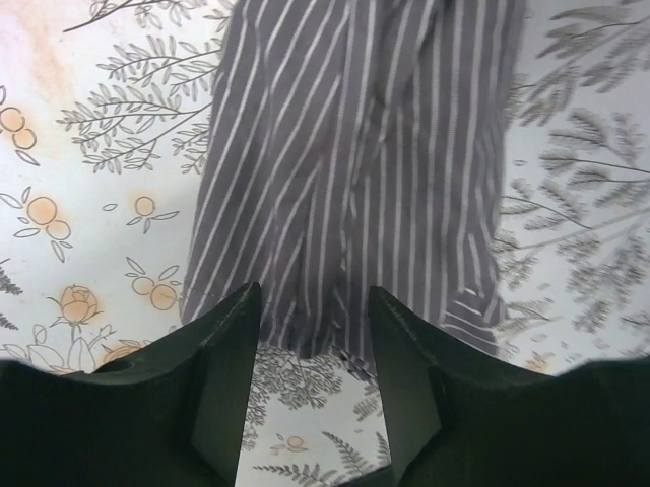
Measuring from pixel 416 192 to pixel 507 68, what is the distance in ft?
0.177

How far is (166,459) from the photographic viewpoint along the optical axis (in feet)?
0.213

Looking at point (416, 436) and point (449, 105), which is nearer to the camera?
point (416, 436)

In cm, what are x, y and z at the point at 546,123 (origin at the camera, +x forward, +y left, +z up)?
(16.0, -9.3, 5.0)

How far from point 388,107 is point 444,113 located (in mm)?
20

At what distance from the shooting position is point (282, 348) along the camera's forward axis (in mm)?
185

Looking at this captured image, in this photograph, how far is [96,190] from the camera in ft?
0.535

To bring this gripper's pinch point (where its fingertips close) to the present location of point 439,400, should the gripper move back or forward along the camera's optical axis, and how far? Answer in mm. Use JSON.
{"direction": "back", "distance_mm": 84}

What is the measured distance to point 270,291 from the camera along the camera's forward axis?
0.169 m

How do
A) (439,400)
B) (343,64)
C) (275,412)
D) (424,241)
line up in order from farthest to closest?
(275,412), (424,241), (343,64), (439,400)

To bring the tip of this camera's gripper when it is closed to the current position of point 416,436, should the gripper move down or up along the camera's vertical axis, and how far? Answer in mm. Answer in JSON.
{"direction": "down", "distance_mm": 20}

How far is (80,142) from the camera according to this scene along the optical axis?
15.7 cm

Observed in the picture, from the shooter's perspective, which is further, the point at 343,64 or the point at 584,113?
the point at 584,113

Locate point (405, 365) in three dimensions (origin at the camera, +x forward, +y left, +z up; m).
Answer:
(0.090, -0.020, -0.027)

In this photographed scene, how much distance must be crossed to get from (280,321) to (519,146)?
12.4 cm

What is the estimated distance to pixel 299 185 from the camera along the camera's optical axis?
0.153 m

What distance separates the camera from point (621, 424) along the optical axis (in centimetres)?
3.2

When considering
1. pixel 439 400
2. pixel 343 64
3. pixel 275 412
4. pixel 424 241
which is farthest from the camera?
pixel 275 412

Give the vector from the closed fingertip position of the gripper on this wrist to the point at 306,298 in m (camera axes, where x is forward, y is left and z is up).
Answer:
(0.019, 0.003, -0.004)

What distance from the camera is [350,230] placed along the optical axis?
0.162m

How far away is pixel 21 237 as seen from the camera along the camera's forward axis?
0.552 feet

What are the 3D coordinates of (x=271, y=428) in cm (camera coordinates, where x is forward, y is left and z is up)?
(20.4, 2.3, -9.3)

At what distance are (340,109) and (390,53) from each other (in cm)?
2.4

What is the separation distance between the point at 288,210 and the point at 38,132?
0.104 meters

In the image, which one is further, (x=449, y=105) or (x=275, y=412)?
(x=275, y=412)

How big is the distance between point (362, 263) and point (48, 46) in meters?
0.145

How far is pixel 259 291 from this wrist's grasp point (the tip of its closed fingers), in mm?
24
